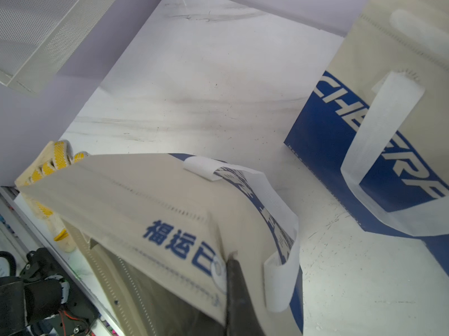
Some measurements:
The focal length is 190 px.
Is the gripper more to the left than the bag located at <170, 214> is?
No
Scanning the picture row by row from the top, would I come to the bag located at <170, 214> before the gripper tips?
Yes.
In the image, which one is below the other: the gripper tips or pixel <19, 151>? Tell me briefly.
The gripper tips appear below pixel <19, 151> in the image.
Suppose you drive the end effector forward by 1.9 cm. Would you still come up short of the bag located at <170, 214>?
No
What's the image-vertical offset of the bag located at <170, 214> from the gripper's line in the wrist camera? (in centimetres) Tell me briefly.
Roughly 2.8 cm up.
